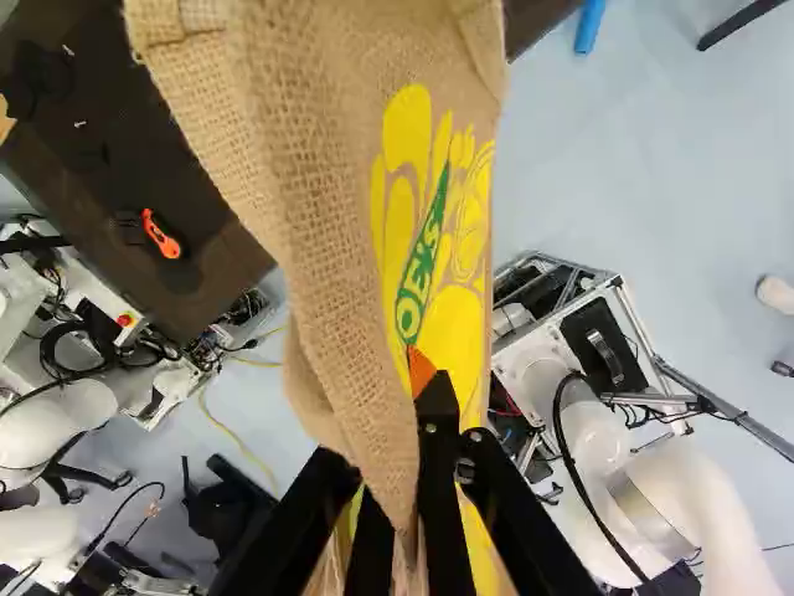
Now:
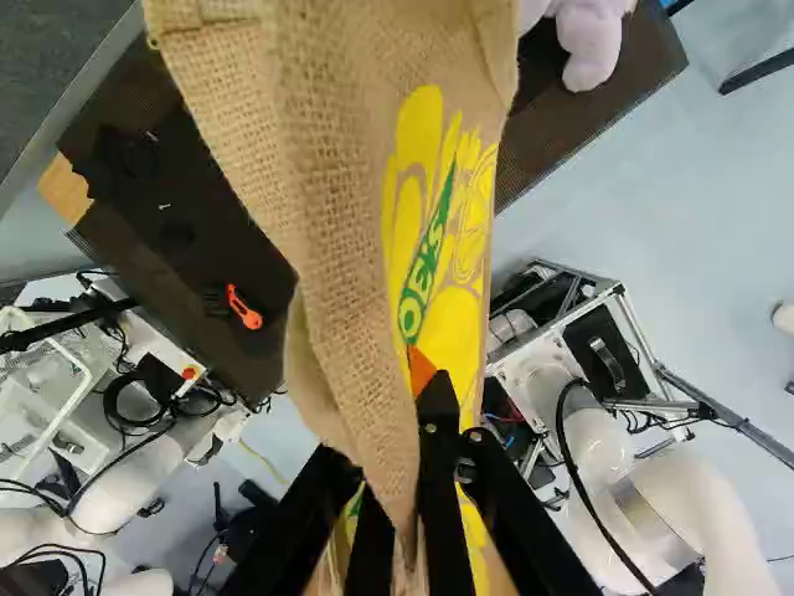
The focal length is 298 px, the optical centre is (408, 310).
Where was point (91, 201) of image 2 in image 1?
[12, 122]
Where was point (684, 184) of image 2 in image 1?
[662, 145]
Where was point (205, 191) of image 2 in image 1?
[118, 106]
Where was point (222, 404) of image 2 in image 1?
[165, 358]
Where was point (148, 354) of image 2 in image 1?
[84, 299]
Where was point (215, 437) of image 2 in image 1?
[155, 391]
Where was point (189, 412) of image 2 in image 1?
[129, 364]
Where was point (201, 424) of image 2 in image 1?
[141, 376]
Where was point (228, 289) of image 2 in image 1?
[145, 214]
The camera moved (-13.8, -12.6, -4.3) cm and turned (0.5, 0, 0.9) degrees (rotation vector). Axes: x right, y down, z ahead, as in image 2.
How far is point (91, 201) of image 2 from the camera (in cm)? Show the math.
Same point in image 1: (12, 122)
Lens distortion: too large to triangulate
Depth by eye: about 54.9 cm
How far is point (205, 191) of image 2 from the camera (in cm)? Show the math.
Same point in image 1: (118, 106)
Lens distortion: too large to triangulate
Depth by eye: about 55.2 cm
